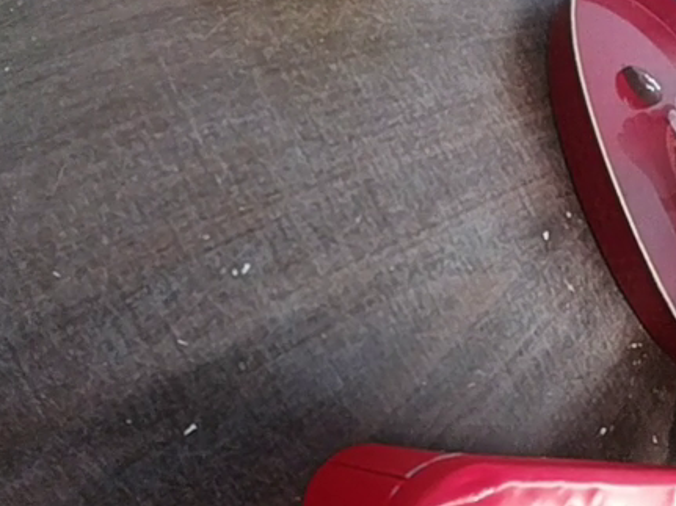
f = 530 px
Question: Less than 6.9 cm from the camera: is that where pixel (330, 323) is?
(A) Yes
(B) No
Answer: B

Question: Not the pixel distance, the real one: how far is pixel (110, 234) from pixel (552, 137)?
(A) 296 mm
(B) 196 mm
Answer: B

